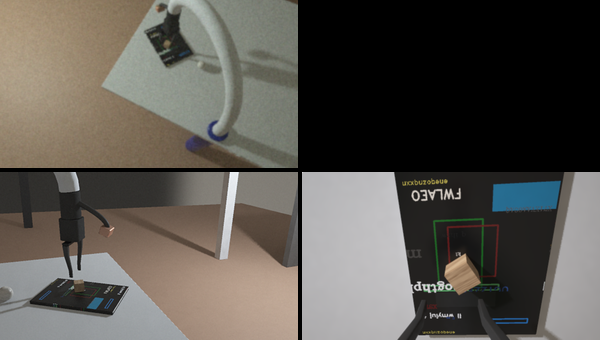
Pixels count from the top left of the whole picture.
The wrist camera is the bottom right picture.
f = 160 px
| sensor-to-point (335,252) distance | 20 cm |
| point-to-point distance the cube at (462,275)–the book at (490,238) | 5 cm |
| proximity winner the book at (490,238) vs point (328,285) | The book at (490,238) |
| estimated 3D distance, point (408,177) to point (490,287) | 15 cm |
| spatial distance point (582,295) to point (328,285) | 33 cm |
| the cube at (462,275) distance from lens | 17 cm |
